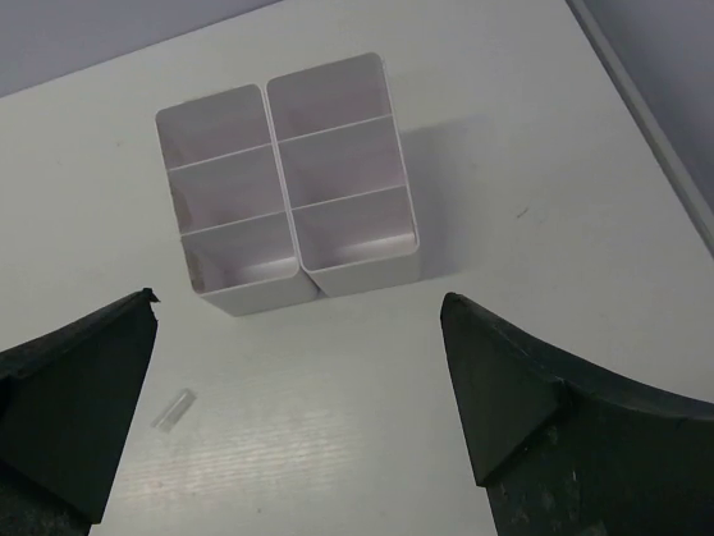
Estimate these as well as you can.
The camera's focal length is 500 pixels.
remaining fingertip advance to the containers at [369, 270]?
approximately 0.162 meters

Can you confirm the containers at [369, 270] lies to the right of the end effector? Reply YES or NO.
YES

